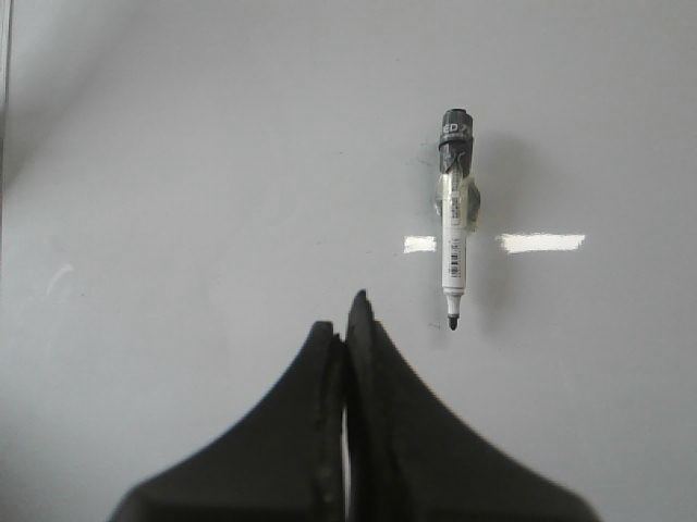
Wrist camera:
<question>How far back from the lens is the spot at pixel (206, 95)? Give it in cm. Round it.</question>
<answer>roughly 37 cm</answer>
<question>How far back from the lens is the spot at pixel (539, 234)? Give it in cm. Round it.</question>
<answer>roughly 35 cm</answer>
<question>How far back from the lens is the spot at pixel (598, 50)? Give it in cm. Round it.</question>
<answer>roughly 36 cm</answer>
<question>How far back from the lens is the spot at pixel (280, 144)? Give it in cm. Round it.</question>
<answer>roughly 36 cm</answer>
